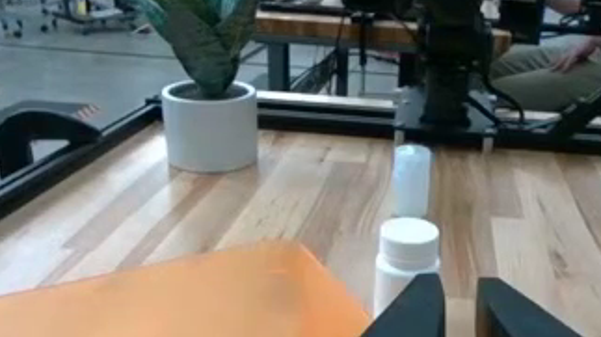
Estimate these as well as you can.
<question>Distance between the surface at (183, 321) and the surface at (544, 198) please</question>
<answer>364mm</answer>
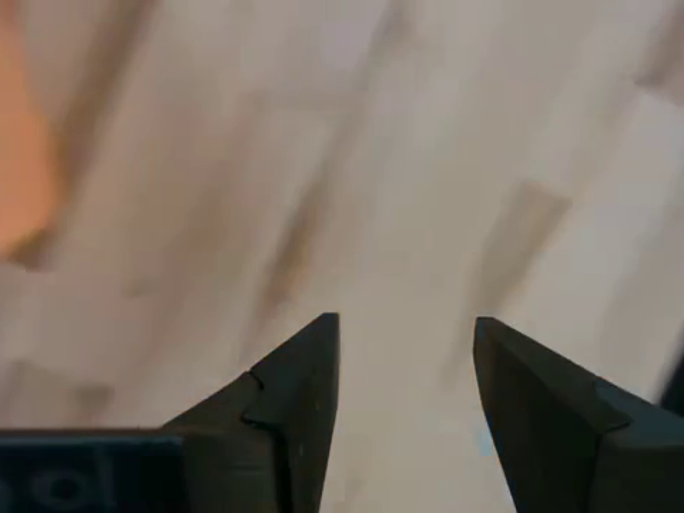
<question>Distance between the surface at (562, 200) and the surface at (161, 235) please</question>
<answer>192mm</answer>
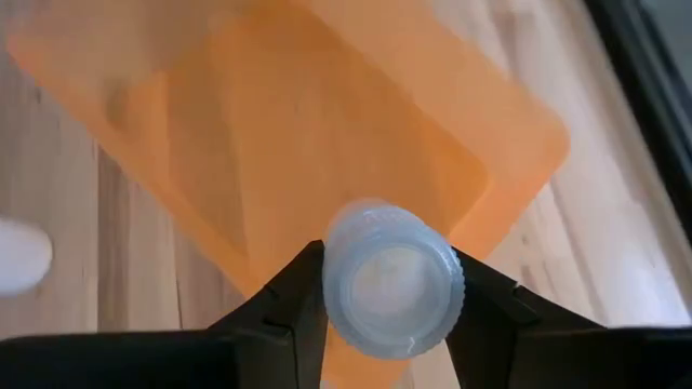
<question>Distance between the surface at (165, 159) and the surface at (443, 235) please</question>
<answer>198mm</answer>
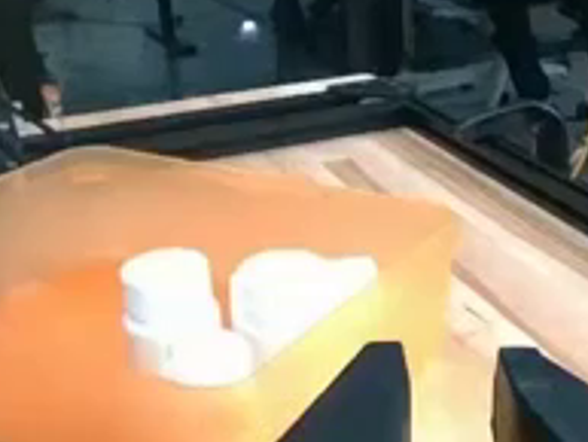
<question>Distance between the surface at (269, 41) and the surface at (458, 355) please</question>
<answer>3064mm</answer>
